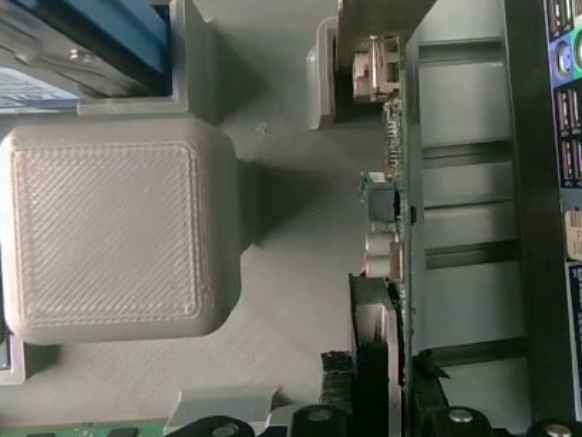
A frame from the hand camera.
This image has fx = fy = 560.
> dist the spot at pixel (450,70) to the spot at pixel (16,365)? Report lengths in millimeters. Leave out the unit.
192
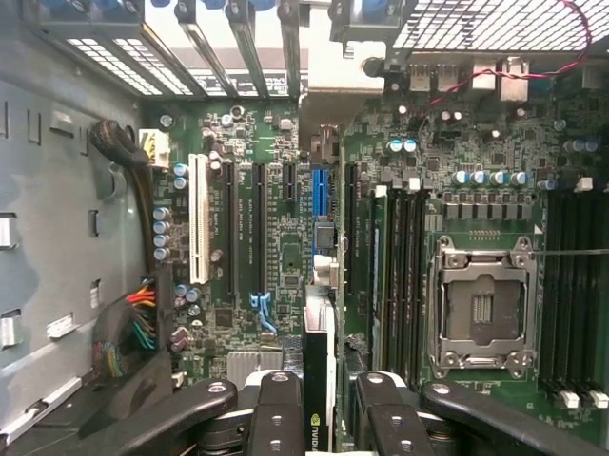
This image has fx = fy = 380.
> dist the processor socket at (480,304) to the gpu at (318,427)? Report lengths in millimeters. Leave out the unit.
188
